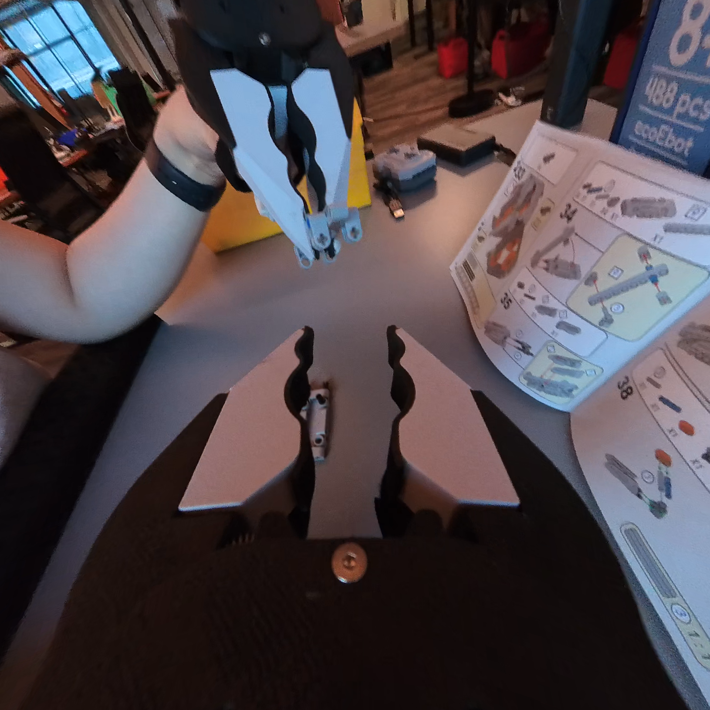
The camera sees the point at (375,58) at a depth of 131.9 cm.
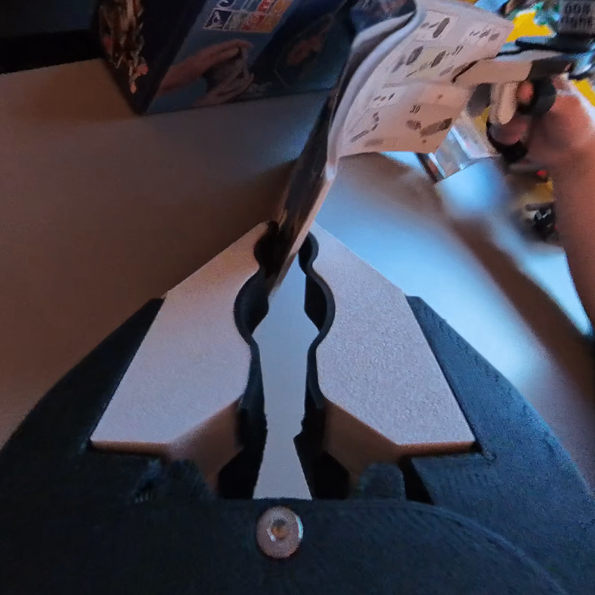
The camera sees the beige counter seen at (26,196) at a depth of 16.6 cm.
